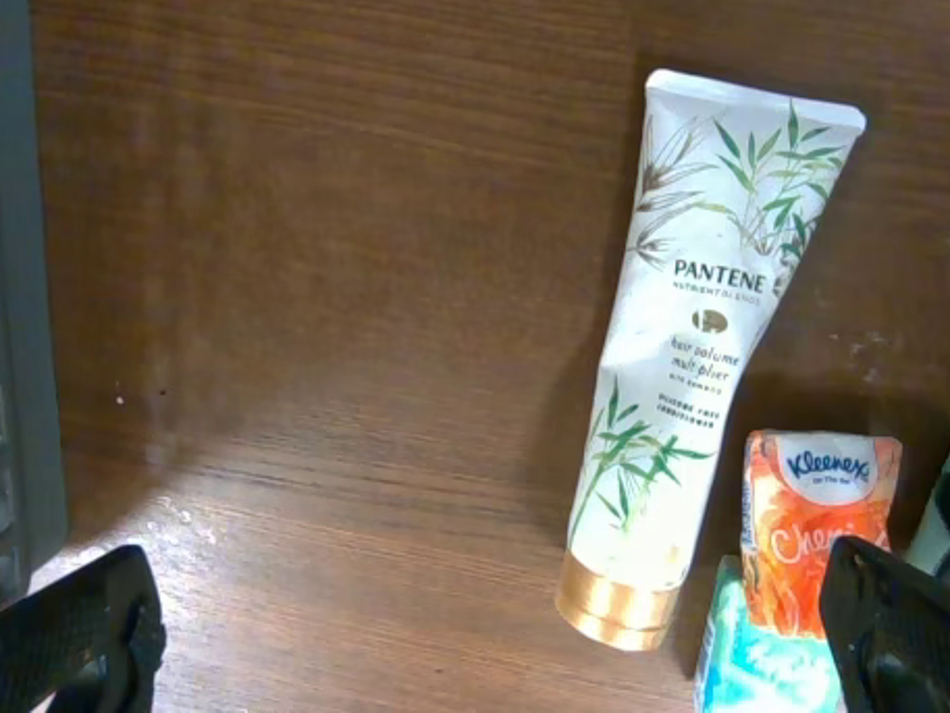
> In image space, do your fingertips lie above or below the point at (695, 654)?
above
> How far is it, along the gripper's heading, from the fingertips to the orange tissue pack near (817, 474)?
13.2 cm
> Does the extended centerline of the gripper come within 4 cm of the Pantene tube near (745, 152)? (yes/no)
no
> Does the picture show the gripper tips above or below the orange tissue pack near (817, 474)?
below
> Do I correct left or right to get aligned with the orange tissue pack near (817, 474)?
right
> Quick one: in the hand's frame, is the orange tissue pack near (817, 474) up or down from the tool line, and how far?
down: 8.2 cm
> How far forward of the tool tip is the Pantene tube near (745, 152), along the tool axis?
16.8 cm
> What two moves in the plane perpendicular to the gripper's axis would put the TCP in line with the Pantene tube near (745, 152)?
right: 8.7 cm, up: 2.8 cm
